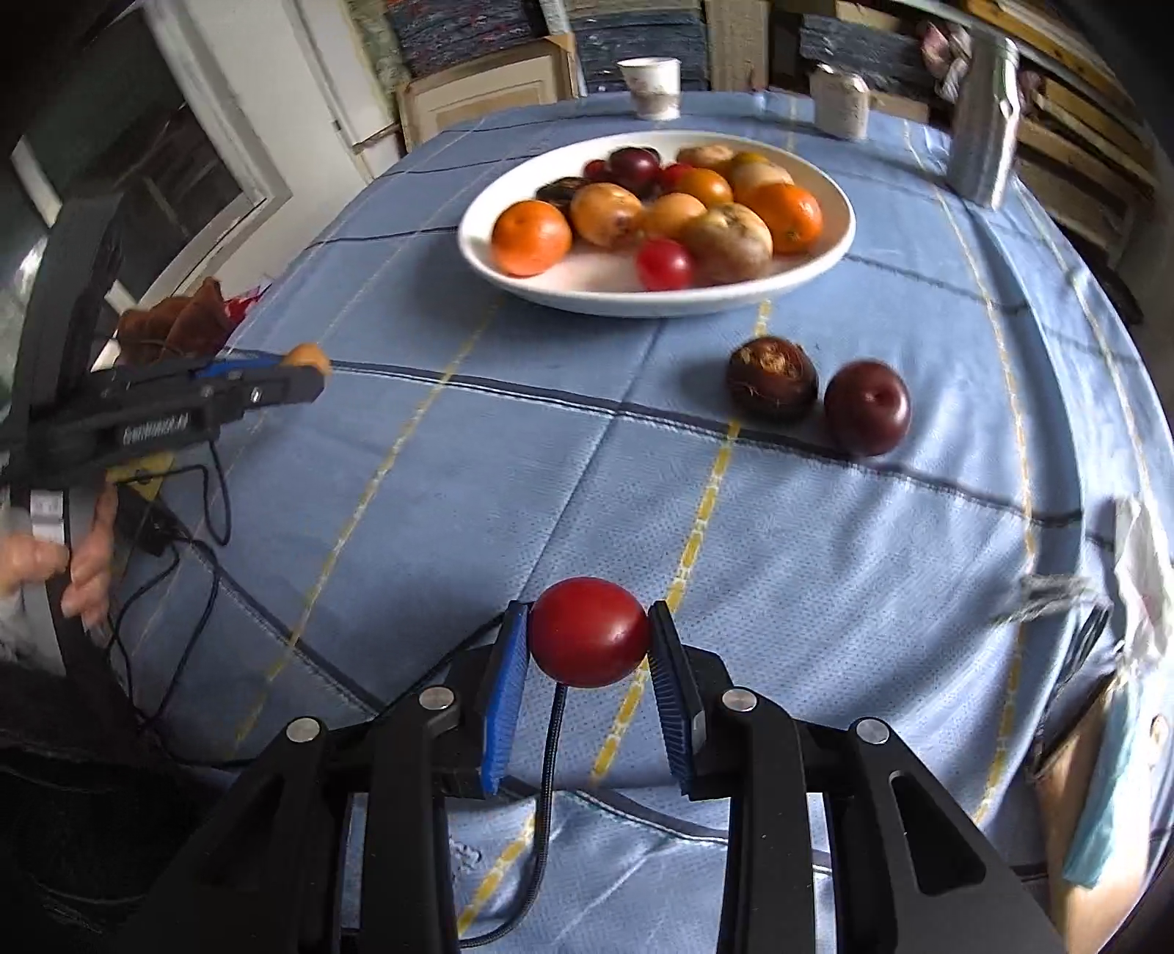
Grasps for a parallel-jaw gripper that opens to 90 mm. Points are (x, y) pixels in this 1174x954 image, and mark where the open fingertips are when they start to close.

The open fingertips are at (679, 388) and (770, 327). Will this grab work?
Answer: No

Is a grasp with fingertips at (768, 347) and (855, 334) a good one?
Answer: No

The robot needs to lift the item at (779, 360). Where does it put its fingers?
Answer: [[792, 444], [832, 368]]

